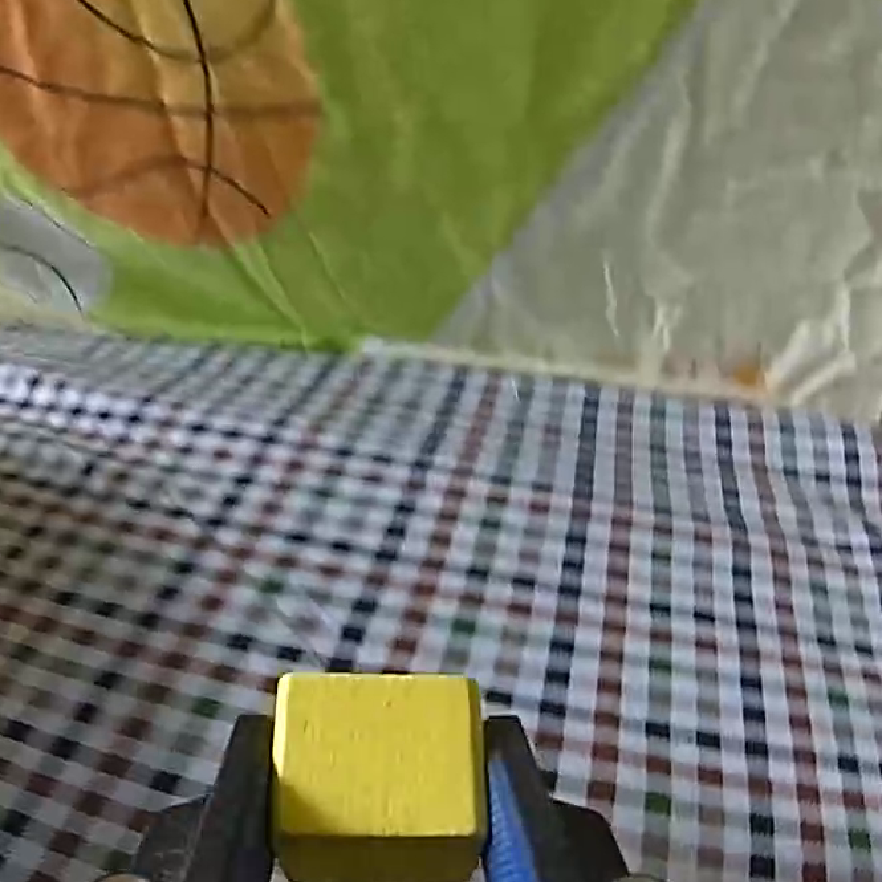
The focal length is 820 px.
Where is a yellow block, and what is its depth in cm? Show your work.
Location: (379, 792)
Opposite edges: (275, 778), (484, 782)
Span in pixels = sqrt((484 - 275)^2 + (782 - 778)^2) = 209 px
Physical span ≈ 2.8 cm
Distance from the camera = focal length * physical span / span in pixels = 820 * 2.8 / 209 = 11.0 cm
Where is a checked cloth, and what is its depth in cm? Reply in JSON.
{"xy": [844, 679], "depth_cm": 20.8}
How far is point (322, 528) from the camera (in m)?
0.259
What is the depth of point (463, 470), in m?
0.283
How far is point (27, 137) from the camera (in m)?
0.297
